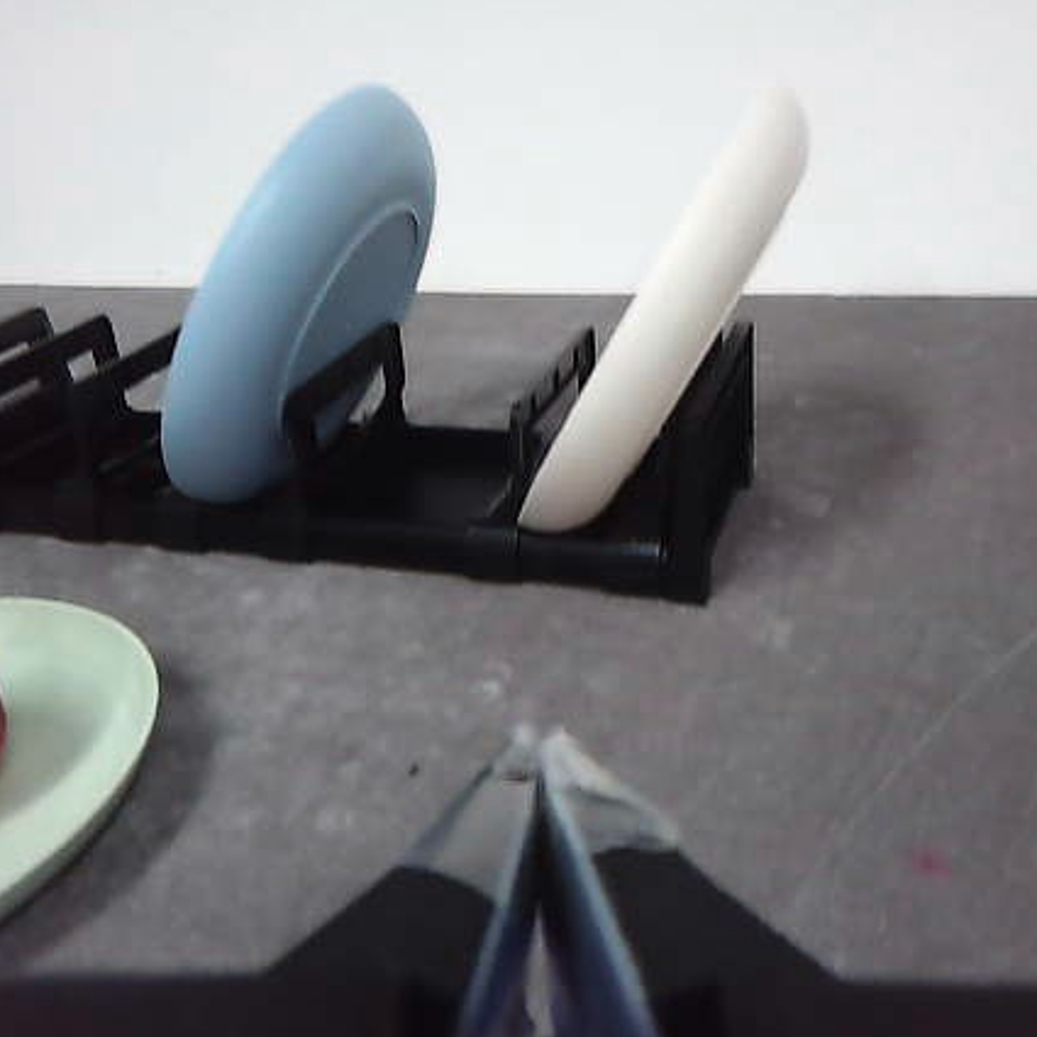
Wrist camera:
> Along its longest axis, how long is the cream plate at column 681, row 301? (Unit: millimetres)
172 mm end to end.
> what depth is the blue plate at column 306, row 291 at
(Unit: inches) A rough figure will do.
Maybe 16 in.
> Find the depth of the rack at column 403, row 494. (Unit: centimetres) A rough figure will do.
That's 53 cm.
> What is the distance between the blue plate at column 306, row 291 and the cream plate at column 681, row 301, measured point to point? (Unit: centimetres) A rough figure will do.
It's about 15 cm.
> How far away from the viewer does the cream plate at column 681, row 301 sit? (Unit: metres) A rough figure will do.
Approximately 0.35 m.
